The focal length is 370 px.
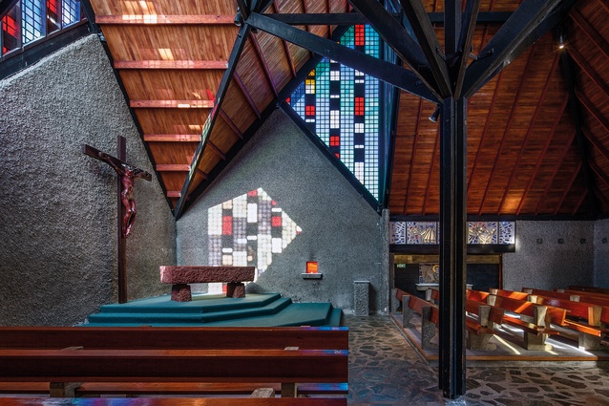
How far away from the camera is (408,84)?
14.2ft

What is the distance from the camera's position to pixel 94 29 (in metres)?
6.62

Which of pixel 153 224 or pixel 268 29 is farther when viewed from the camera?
pixel 153 224

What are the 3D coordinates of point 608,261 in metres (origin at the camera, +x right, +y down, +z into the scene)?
(7.88, 1.51, 9.63)

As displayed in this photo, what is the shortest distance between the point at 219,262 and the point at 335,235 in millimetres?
3176

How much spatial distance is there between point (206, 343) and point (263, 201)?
23.3ft

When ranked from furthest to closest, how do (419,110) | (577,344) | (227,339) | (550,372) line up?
(419,110) > (577,344) > (550,372) > (227,339)

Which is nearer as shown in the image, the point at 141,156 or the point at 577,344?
the point at 577,344

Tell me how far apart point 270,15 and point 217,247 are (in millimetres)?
6002

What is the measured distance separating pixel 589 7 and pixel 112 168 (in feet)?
28.9

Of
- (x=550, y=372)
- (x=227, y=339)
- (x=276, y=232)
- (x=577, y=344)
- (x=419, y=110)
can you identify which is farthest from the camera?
(x=276, y=232)

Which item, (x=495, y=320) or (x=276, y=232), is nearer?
(x=495, y=320)

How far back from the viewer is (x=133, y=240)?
7.87 metres

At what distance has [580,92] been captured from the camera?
750cm

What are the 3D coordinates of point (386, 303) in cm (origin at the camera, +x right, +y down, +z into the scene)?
(209, 257, 952)

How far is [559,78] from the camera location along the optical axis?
750cm

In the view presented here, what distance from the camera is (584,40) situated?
6.60 m

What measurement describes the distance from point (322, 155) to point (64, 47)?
6.01 meters

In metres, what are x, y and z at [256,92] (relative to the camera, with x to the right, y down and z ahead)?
(-1.15, -2.65, 8.89)

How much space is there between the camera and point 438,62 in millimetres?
3572

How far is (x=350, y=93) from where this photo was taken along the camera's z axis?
10.2 m

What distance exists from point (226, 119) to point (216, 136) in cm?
53

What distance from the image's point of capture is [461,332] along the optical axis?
148 inches
